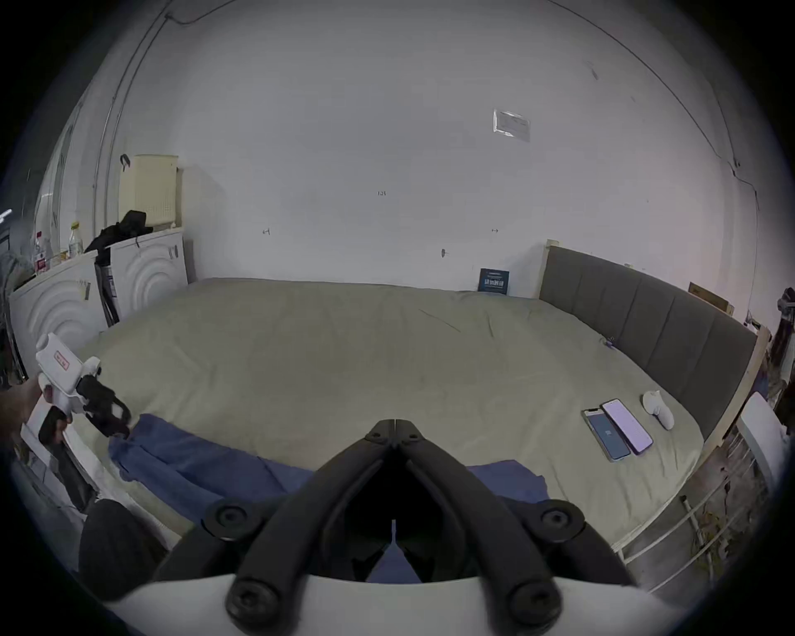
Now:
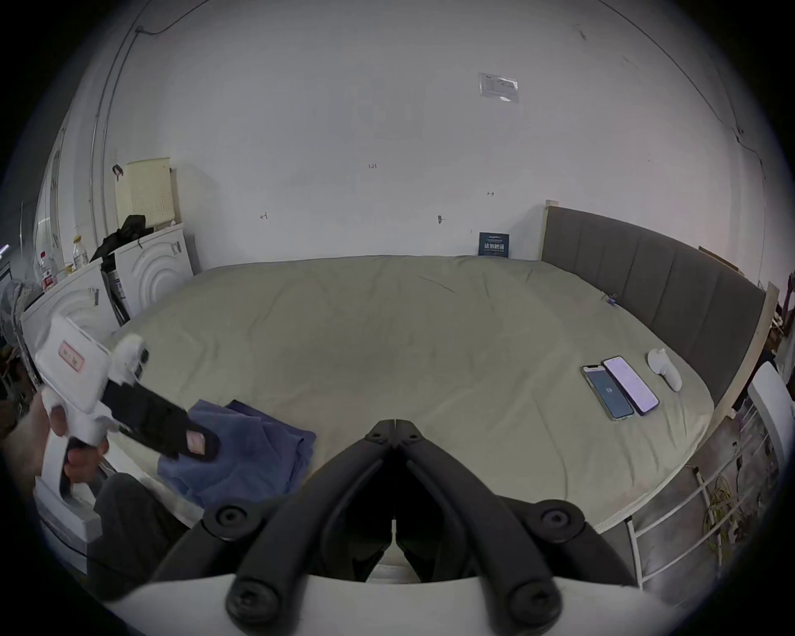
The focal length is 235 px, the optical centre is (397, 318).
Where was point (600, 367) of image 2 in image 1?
[599, 410]
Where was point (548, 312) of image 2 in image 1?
[550, 355]
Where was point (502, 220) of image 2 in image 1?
[504, 257]
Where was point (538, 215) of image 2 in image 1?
[539, 254]
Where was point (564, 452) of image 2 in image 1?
[569, 492]
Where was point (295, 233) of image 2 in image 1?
[297, 252]
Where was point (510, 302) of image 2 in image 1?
[513, 344]
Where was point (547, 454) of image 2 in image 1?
[554, 495]
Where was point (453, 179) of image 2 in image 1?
[460, 213]
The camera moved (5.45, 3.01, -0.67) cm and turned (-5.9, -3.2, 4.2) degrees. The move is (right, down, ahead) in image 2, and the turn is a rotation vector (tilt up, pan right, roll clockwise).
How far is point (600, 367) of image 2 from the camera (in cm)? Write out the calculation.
Match in image 1: (599, 410)
Lens distortion: too large to triangulate
Depth ≈ 37.3 cm
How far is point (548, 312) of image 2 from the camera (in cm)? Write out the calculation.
Match in image 1: (550, 355)
Lens distortion: too large to triangulate
Depth ≈ 56.7 cm
